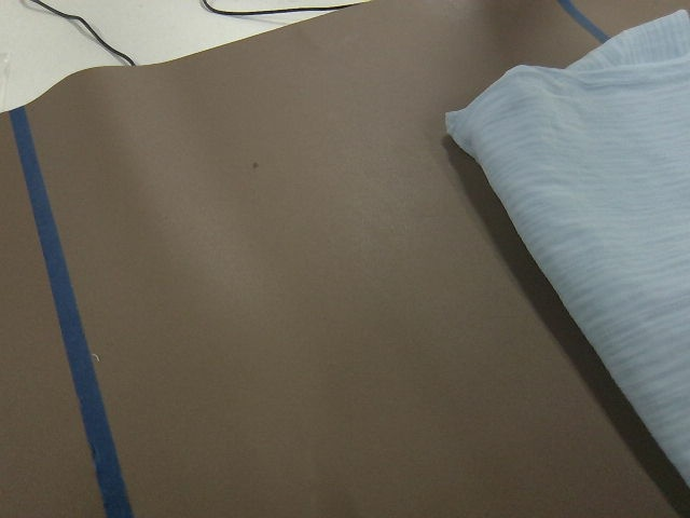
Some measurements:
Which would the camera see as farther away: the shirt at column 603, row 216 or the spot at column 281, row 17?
the spot at column 281, row 17

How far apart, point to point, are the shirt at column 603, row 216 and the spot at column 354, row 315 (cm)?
approx. 15.6 cm

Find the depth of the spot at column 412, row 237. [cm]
approx. 27.8 cm

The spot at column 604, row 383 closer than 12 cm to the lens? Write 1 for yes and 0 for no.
0

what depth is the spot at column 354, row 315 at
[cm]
approx. 25.2 cm

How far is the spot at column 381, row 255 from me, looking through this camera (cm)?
approx. 27.2 cm

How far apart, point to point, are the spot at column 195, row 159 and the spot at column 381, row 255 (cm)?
approx. 13.0 cm

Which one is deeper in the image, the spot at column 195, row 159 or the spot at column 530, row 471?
the spot at column 195, row 159

